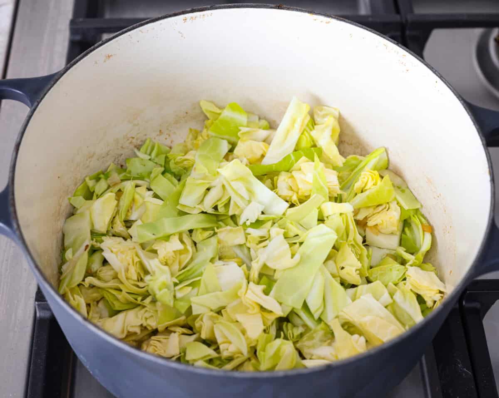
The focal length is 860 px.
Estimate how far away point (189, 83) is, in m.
0.582
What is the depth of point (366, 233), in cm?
55.4
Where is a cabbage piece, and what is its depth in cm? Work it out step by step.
Position in the image: (304, 268)
Endpoints: (283, 303), (327, 227)
Size in the image = sqrt((327 - 283)^2 + (303 - 227)^2) = 88 px
True size ≈ 5.2 cm
Depth = focal length * true size / size in the image = 860 * 5.2 / 88 = 50.8 cm
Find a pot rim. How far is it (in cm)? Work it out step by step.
Position in the image: (234, 373)
Endpoints: (10, 195), (489, 233)
Size in the image = sqrt((489 - 10)^2 + (233 - 195)^2) = 481 px
True size ≈ 23.7 cm
Depth = focal length * true size / size in the image = 860 * 23.7 / 481 = 42.4 cm
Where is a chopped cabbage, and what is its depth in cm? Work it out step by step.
Position in the image: (250, 244)
Endpoints: (65, 244), (430, 247)
Size in the image = sqrt((430 - 65)^2 + (247 - 244)^2) = 365 px
True size ≈ 22.7 cm
Depth = focal length * true size / size in the image = 860 * 22.7 / 365 = 53.5 cm
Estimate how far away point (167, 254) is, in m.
0.522
